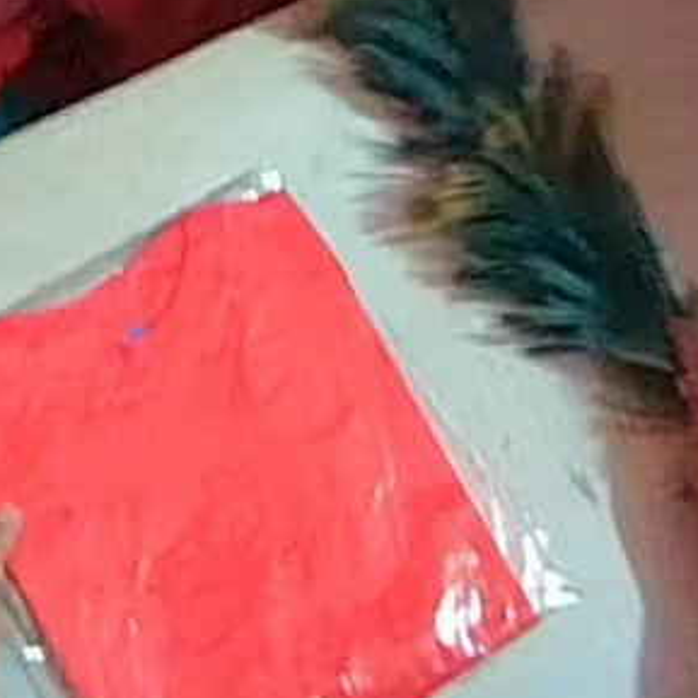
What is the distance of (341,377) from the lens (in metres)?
0.677

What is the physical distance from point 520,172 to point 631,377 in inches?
4.53

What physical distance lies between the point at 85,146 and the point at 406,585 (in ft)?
0.943

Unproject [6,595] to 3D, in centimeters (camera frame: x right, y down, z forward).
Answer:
(-15.3, 10.9, 63.8)

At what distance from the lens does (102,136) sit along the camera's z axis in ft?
2.434

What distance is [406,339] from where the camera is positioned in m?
0.687

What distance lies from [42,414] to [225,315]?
9.8cm

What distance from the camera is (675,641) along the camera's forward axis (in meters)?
0.651

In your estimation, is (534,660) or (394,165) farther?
(394,165)

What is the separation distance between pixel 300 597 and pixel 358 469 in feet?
0.210

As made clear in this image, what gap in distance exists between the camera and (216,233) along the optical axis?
0.694m

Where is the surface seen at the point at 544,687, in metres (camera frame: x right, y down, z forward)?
(0.085, 0.145, 0.638)

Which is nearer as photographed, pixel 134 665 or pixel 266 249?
pixel 134 665

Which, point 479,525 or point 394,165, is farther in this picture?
point 394,165

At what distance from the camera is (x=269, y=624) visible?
2.083 ft

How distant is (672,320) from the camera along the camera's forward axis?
682 mm

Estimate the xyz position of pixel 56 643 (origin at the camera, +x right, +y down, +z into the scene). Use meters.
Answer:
(-0.129, 0.128, 0.633)

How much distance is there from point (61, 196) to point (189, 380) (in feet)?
0.447

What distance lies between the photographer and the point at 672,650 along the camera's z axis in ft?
2.132

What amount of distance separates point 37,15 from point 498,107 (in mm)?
439

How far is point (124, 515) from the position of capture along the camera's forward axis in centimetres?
65.0
